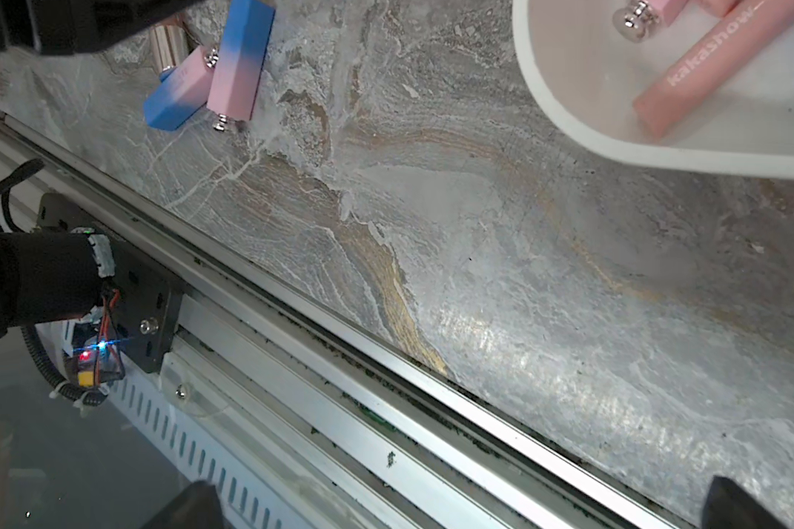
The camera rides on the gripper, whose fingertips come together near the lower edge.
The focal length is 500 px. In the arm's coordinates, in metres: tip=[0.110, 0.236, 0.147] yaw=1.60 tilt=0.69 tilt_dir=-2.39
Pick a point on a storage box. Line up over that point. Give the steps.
Storage box: at (584, 49)
Where the gripper would land: (624, 364)
Error right in the image: about -0.012 m
Error up in the image: about 0.125 m
Image right, in the arm's axes = (cos(yaw), sin(yaw)) = (cos(1.60), sin(1.60)) = (-0.029, 1.000)
Image up, in the arm's axes = (-sin(yaw), cos(yaw)) = (-1.000, -0.029)
Move = error right * image right + error up * image up = -0.012 * (-0.029, 1.000) + 0.125 * (-1.000, -0.029) = (-0.125, -0.016) m
Target = tip + move = (0.110, 0.236) + (-0.125, -0.016) = (-0.015, 0.220) m
Distance to move = sqrt((-0.125)^2 + (-0.016)^2) = 0.126 m
Lined up before the move (within 0.02 m)? 0.126 >= 0.02, so no
